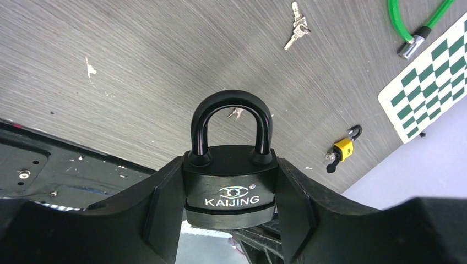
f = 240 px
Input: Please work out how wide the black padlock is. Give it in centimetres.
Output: 5.3
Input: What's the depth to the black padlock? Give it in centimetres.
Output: 12.7
